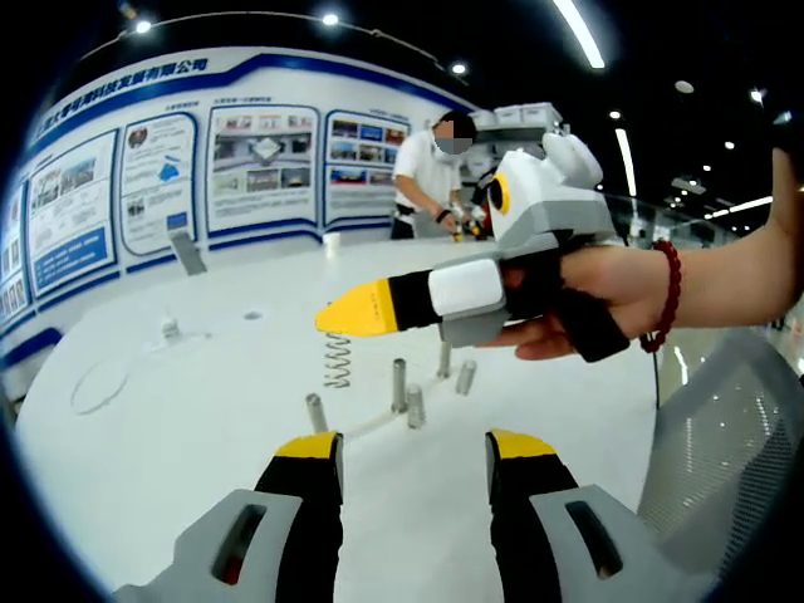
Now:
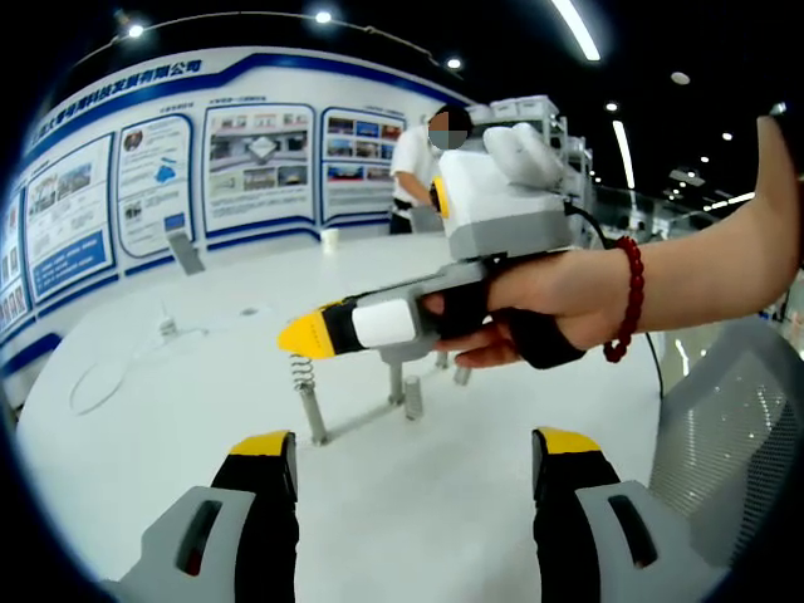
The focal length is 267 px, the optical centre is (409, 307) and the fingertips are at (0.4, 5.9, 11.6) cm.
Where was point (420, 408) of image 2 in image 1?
[421, 416]
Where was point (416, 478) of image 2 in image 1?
[414, 484]
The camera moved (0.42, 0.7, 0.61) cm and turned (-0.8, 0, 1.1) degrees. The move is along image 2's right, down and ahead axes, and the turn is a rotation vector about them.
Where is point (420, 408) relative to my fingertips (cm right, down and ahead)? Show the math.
In image 1: (421, 416)
Lens distortion: small
Corrected for the turn = (421, 416) rotated by (0.8, 0, -1.1) degrees = (423, 411)
Shift in x = 423 − 420 = 3 px, too small to triangulate
Depth ≈ 23.4 cm
Right of the camera ≈ 1.0 cm
Down from the camera ≈ 9.3 cm
From the fingertips = (right, down, depth) − fingertips = (1.0, 9.3, 23.4) − (0.4, 5.9, 11.6) = (0.6, 3.4, 11.8) cm
Between the fingers? no
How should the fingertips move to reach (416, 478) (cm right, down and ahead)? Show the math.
In image 1: (414, 484)
Lens distortion: too large to triangulate
Depth ≈ 16.8 cm
Right of the camera ≈ 0.5 cm
Down from the camera ≈ 12.6 cm
From the fingertips = (right, down, depth) − fingertips = (0.5, 12.6, 16.8) − (0.4, 5.9, 11.6) = (0.1, 6.7, 5.2) cm
Between the fingers? no
